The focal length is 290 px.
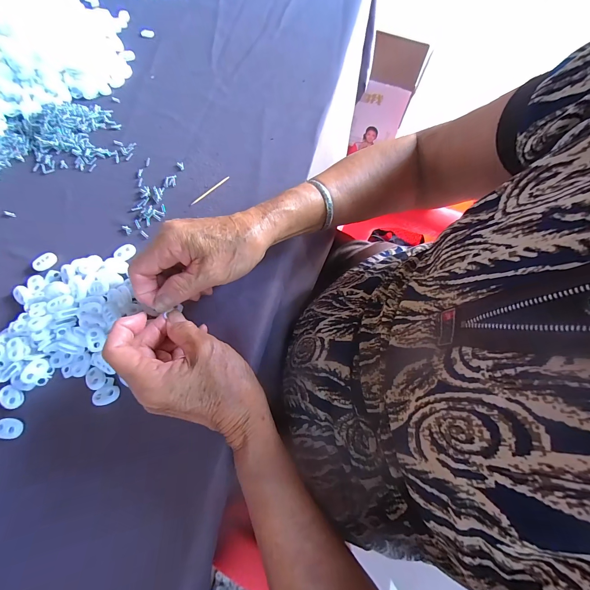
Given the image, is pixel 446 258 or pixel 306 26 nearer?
pixel 446 258

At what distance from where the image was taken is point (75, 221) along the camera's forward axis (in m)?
0.328

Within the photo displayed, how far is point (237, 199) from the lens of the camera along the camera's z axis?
34.7cm

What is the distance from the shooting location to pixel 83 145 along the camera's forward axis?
0.368 metres

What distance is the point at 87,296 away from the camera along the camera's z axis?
0.279m

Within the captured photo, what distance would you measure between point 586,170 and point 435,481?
0.190 metres

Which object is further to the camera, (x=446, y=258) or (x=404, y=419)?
(x=446, y=258)

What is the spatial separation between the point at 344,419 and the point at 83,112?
0.499 meters

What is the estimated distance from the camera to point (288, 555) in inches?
7.24

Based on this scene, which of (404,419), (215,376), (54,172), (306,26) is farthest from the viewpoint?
(306,26)

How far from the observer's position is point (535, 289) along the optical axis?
0.491ft

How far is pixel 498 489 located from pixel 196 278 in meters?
0.226

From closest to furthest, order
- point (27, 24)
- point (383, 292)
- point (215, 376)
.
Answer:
point (215, 376), point (383, 292), point (27, 24)

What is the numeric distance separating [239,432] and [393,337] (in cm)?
13.3

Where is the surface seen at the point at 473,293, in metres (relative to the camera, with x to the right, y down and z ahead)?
(0.113, -0.001, 0.180)

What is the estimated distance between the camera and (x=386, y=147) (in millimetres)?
309

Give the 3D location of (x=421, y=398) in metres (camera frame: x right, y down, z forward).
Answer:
(0.079, 0.064, 0.177)

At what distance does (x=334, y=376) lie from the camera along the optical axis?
0.838ft

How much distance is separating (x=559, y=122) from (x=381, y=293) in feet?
0.531

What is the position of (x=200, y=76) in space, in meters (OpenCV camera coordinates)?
(-0.141, -0.327, 0.428)

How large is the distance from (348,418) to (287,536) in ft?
0.298

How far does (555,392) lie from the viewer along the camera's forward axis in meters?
0.121

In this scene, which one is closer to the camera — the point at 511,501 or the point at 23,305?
the point at 511,501
